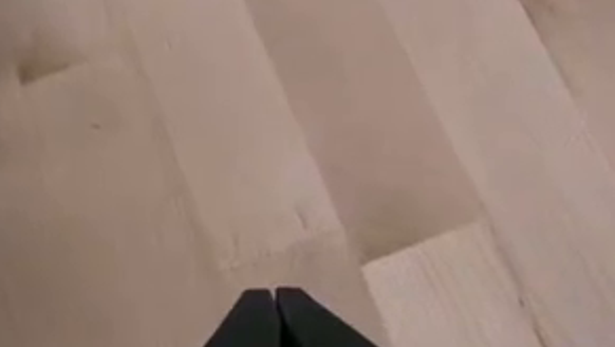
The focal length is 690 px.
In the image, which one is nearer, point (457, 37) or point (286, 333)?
point (286, 333)

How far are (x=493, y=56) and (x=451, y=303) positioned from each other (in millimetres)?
93

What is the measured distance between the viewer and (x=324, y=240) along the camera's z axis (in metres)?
0.248

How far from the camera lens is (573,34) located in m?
0.269

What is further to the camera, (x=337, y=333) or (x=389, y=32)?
(x=389, y=32)

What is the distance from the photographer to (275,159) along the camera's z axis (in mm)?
256

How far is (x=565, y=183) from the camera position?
25.4 cm

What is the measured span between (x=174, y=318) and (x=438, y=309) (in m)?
0.092

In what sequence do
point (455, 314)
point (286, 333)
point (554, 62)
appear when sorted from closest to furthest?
1. point (286, 333)
2. point (455, 314)
3. point (554, 62)

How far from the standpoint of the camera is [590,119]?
26.0 centimetres

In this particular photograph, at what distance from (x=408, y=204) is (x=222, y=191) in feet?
0.220

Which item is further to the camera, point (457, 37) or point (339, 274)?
point (457, 37)

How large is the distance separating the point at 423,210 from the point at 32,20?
6.79 inches

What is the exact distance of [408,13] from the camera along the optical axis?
27.1 cm

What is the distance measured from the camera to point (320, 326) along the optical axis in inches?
3.49

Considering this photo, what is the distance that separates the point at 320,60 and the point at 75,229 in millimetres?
113

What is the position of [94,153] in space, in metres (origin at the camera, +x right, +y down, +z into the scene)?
(-0.083, -0.008, 0.256)

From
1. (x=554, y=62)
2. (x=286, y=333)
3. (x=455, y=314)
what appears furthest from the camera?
(x=554, y=62)

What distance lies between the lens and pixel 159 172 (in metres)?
0.254

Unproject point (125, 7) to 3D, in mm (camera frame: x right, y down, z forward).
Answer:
(-74, -67, 272)

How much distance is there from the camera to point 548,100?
262mm

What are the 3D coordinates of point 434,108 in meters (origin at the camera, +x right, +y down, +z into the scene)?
(0.045, -0.023, 0.261)

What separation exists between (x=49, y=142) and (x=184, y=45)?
65mm
